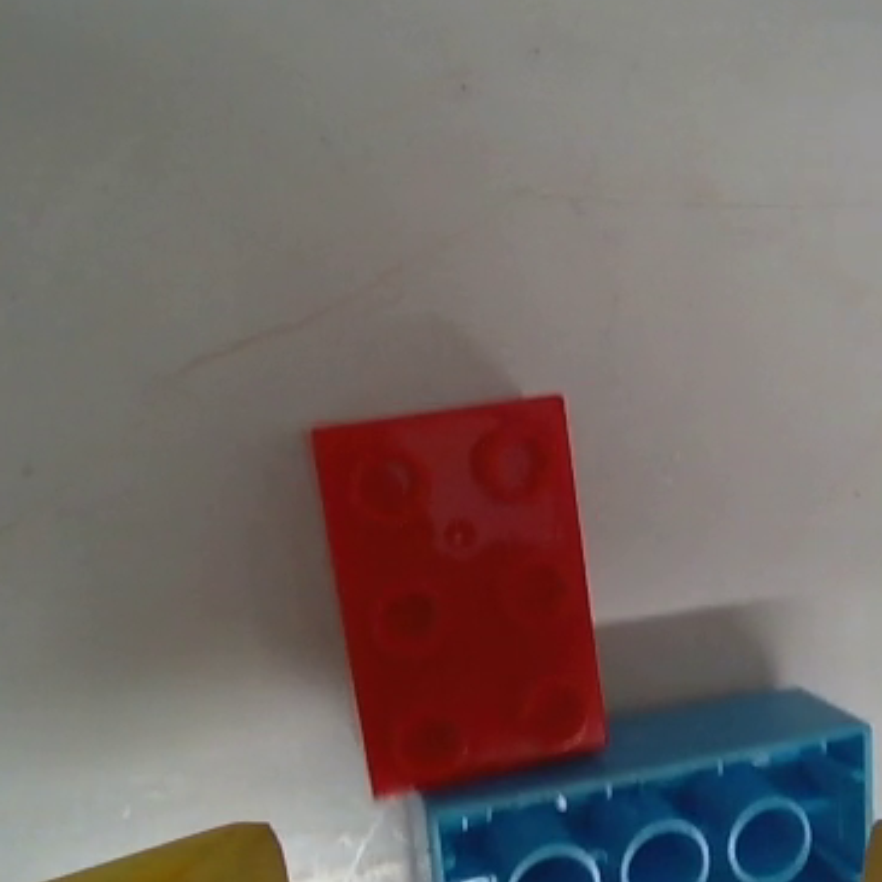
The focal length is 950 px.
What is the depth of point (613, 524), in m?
0.144
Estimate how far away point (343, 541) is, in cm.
11.4
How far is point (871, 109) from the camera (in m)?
0.149
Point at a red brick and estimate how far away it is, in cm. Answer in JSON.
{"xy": [463, 579], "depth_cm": 11.8}
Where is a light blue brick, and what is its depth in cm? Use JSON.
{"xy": [654, 868], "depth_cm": 13.1}
